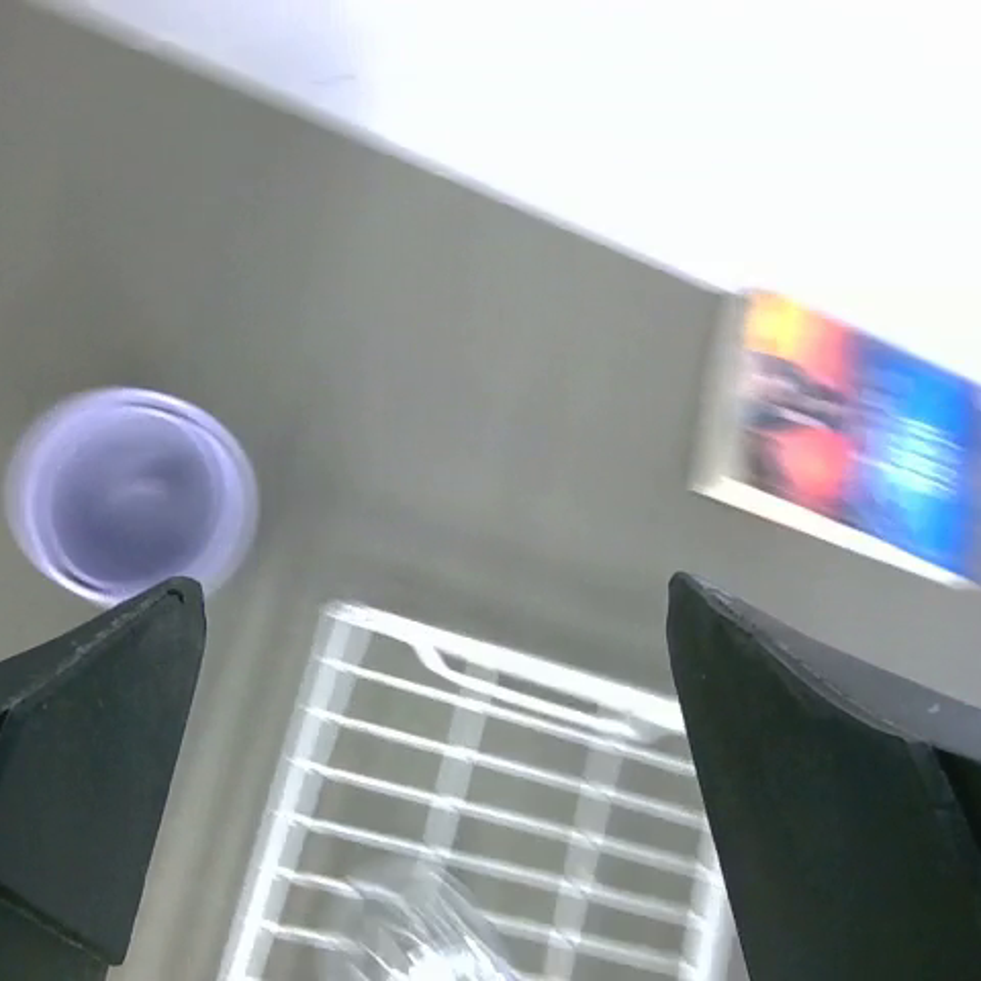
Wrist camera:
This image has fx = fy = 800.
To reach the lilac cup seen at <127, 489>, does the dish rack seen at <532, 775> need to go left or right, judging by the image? left
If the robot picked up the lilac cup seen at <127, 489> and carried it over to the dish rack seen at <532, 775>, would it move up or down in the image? down
